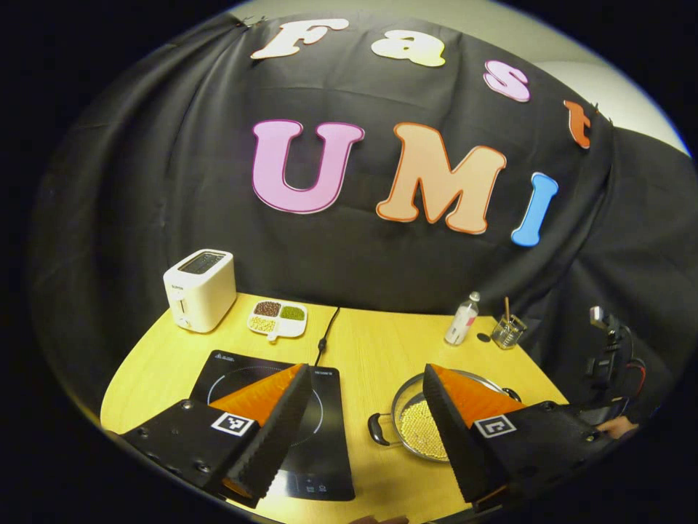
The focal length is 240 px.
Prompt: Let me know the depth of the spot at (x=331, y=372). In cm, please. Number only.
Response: 40.4

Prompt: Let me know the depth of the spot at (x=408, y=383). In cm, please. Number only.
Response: 36.7

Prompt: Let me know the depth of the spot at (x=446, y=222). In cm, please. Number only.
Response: 58.5

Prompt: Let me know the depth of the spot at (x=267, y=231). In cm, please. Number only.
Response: 61.7

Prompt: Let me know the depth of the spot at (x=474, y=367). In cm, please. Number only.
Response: 50.2

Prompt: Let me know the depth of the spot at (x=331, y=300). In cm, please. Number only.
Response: 71.5

